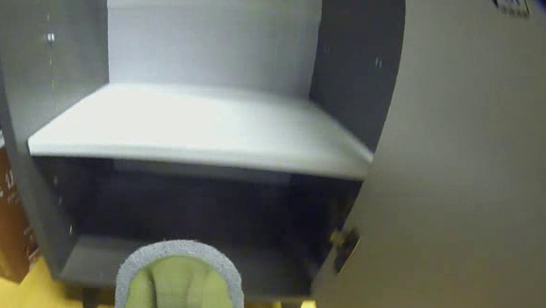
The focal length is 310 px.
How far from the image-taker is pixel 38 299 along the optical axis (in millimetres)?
336

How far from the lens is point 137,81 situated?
0.490m

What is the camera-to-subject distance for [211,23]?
1.546 feet

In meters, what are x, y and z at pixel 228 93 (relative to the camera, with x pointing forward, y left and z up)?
(0.491, 0.066, 0.113)

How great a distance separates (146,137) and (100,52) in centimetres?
25.6

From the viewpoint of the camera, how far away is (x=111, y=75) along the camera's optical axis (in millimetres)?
472

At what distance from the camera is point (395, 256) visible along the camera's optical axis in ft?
0.766

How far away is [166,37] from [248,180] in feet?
1.118

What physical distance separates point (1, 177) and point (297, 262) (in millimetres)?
465

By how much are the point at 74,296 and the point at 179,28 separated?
1.769 feet

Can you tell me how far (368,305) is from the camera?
0.246m

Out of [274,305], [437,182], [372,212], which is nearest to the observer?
[437,182]

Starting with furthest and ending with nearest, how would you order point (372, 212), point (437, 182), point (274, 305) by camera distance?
point (274, 305) > point (372, 212) > point (437, 182)

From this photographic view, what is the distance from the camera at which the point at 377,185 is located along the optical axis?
0.925 feet

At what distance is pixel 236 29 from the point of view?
48.5 cm

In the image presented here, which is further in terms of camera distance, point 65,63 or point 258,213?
point 258,213

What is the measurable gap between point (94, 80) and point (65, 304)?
416 millimetres

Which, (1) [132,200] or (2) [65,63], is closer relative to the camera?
(2) [65,63]

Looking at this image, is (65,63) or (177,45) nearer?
(65,63)

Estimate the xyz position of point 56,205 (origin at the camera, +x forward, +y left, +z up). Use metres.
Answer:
(0.297, 0.254, -0.061)

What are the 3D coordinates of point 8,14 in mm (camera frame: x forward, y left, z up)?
(174, 206, 164)

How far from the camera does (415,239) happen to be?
0.215m

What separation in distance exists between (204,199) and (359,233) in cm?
30.4
